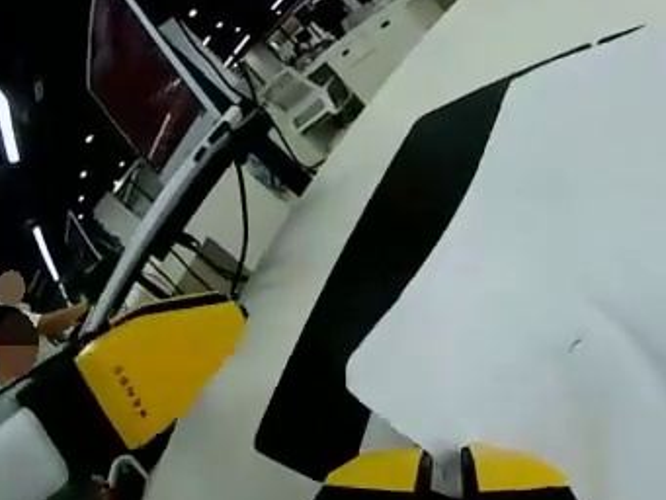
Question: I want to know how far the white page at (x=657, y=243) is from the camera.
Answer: 0.105 meters

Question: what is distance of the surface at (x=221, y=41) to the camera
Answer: 5.238 meters

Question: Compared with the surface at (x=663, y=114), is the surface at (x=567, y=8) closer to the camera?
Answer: No

